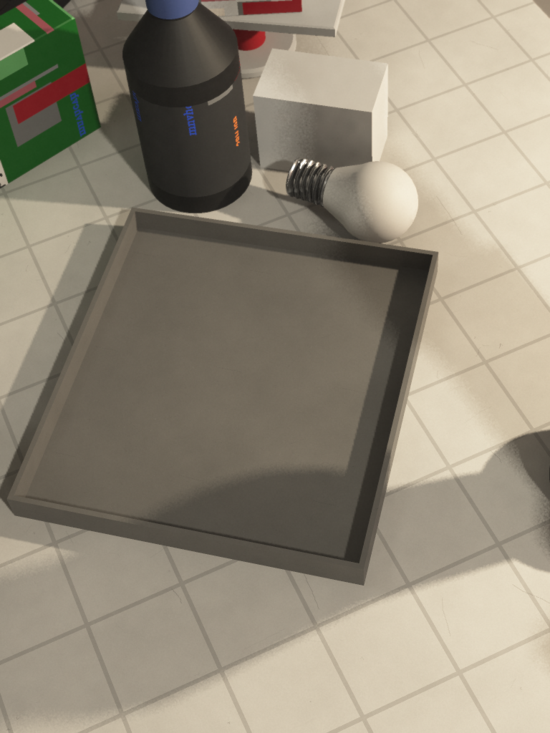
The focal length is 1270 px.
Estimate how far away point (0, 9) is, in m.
0.923
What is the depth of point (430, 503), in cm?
67.3
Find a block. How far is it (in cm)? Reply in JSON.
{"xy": [320, 109], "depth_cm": 77.4}
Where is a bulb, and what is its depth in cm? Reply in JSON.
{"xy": [359, 196], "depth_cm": 74.8}
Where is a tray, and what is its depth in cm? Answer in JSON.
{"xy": [234, 394], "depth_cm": 72.0}
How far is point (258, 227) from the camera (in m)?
0.774
